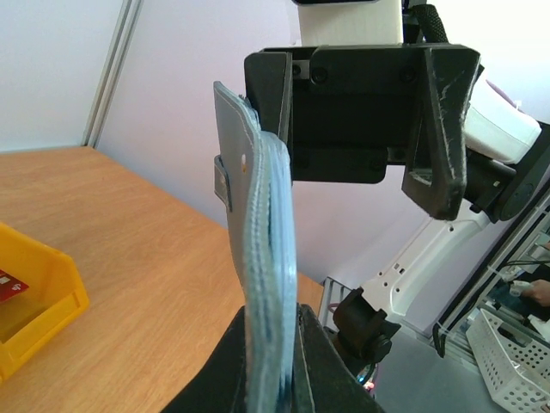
sensor-to-point 63,247 distance - 51.5 centimetres.
viewer distance to point 53,159 - 72.9 centimetres.
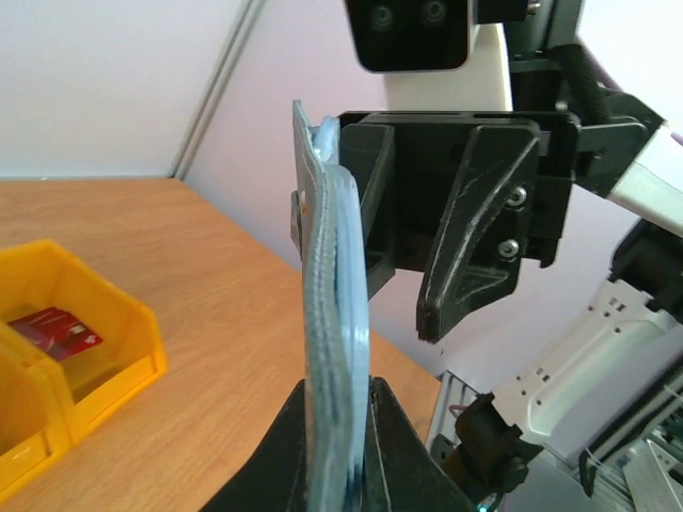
sensor-to-point 287,236 distance - 87.8 centimetres.
viewer distance to point 99,462 - 35.1 centimetres.
